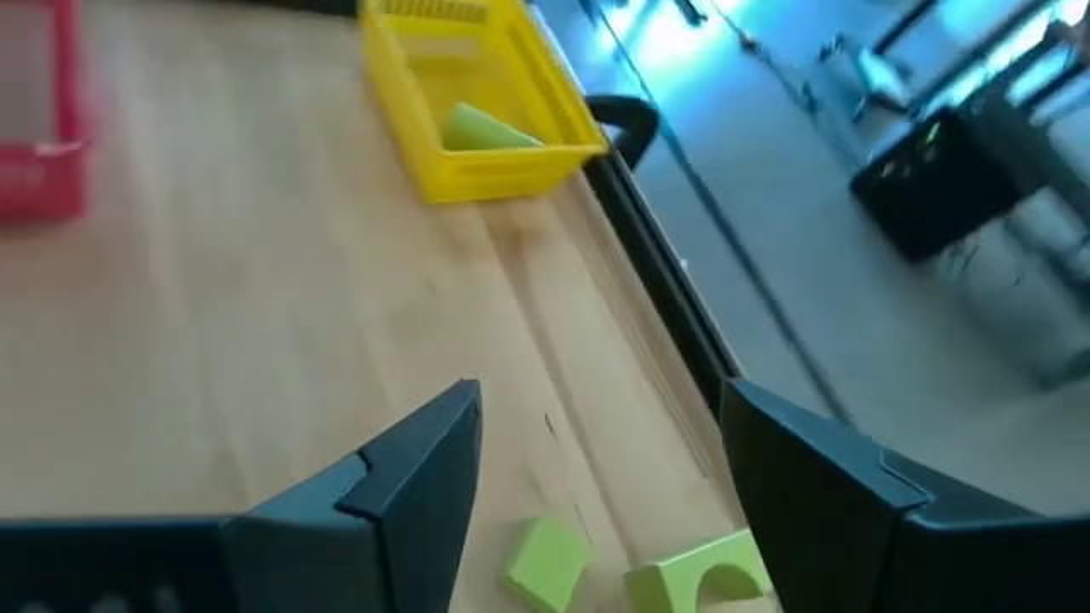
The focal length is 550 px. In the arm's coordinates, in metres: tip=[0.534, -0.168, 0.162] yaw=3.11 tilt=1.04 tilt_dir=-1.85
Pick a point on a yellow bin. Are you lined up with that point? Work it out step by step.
Yellow bin: at (455, 51)
Where the gripper would land if lowered straight down: (431, 562)
Error right in the image: about -0.032 m (as if seen from straight overhead; perspective puts the point's pixel right of the landing spot)
Error up in the image: about 0.331 m
Image right, in the arm's axes = (cos(yaw), sin(yaw)) = (cos(3.11), sin(3.11)) = (-1.000, 0.032)
Image up, in the arm's axes = (-sin(yaw), cos(yaw)) = (-0.032, -1.000)
Move = error right * image right + error up * image up = -0.032 * (-1.000, 0.032) + 0.331 * (-0.032, -1.000) = (0.021, -0.332) m
Target = tip + move = (0.534, -0.168) + (0.021, -0.332) = (0.555, -0.500) m
Length of the move = sqrt(0.021^2 + (-0.332)^2) = 0.333 m
Lined up (within 0.02 m)? 0.333 >= 0.02, so no
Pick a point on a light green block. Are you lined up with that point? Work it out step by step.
Light green block: at (550, 555)
Where the gripper would land if lowered straight down: (431, 562)
Error right in the image: about 0.050 m
Error up in the image: about 0.005 m
Image right, in the arm's axes = (cos(yaw), sin(yaw)) = (cos(3.11), sin(3.11)) = (-1.000, 0.032)
Image up, in the arm's axes = (-sin(yaw), cos(yaw)) = (-0.032, -1.000)
Move = error right * image right + error up * image up = 0.050 * (-1.000, 0.032) + 0.005 * (-0.032, -1.000) = (-0.050, -0.003) m
Target = tip + move = (0.534, -0.168) + (-0.050, -0.003) = (0.484, -0.171) m
Length of the move = sqrt((-0.050)^2 + (-0.003)^2) = 0.050 m
Lined up (within 0.02 m)? 0.050 >= 0.02, so no
